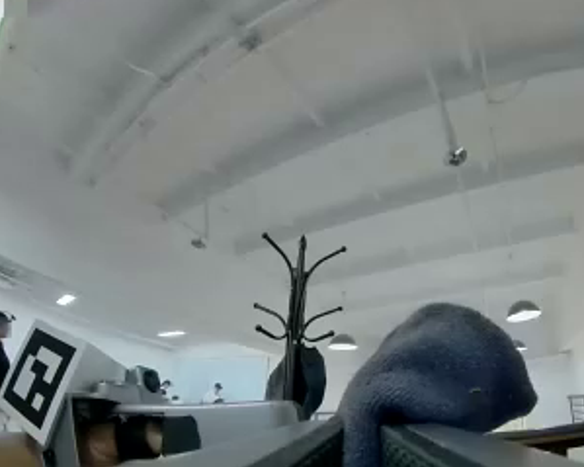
How far does point (331, 20) lie from the point of view of this shot (centimetres)? 285 cm
How far does point (499, 227) lie from the point of view of this shot (centimetres)? 473 cm
How far does point (305, 53) lie from the point of view of this shot (centimetres)? 320 cm
How far does point (249, 106) lie from the point of view of this shot (centimetres)? 379 cm
How far does point (356, 98) lie from the point of view of this shot (centimetres)? 359 cm
How far does point (395, 147) lie from the point of view of this shot (centimetres)? 400 cm
If I'm looking through this camera, how far away is point (295, 90) (centimetres)? 356 cm
